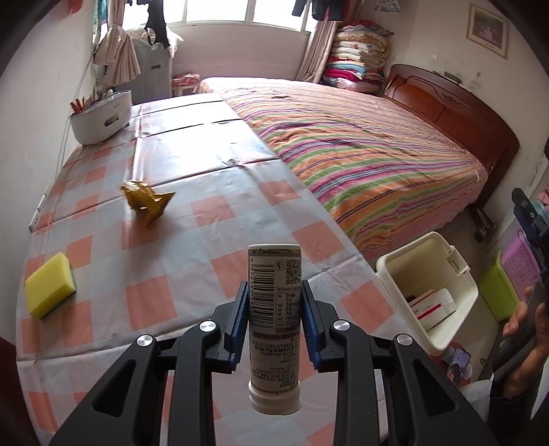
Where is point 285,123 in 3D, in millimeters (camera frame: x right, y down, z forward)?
(32, -316, 550)

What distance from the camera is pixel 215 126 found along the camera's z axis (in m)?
0.501

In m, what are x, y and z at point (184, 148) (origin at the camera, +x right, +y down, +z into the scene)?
(-0.198, -0.187, 0.409)

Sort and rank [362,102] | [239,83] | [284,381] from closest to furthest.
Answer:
[284,381]
[239,83]
[362,102]

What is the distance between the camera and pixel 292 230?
291mm

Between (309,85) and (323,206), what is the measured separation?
1317 millimetres

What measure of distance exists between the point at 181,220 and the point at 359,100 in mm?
1511

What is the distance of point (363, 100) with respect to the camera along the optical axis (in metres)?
1.277

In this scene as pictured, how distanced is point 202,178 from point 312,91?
1.071m

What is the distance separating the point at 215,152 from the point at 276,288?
0.385 m

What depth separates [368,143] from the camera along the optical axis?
53.9cm

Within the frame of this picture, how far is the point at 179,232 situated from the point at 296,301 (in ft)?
0.702

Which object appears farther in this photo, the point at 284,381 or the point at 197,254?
the point at 197,254

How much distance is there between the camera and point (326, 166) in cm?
41.7

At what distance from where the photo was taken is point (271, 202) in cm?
32.2

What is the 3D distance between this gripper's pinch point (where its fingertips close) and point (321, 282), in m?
0.127

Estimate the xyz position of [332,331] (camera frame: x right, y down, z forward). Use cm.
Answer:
(2.3, 3.8, 7.4)

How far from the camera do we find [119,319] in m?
0.170

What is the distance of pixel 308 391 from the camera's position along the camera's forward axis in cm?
15.8

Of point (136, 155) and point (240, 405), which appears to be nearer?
point (240, 405)

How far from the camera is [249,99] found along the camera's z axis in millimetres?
726

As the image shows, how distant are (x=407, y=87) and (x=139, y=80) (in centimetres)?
273.8

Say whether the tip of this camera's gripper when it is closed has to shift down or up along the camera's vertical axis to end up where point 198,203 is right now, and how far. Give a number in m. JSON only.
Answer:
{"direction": "up", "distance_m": 0.079}

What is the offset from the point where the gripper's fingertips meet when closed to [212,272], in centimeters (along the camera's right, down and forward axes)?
(-7.1, 1.0, 10.1)

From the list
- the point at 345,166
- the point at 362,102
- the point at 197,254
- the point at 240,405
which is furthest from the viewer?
the point at 362,102

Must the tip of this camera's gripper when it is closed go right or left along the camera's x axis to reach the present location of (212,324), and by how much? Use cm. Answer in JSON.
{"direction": "left", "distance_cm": 2.5}

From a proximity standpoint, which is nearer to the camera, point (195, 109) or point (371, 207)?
point (371, 207)
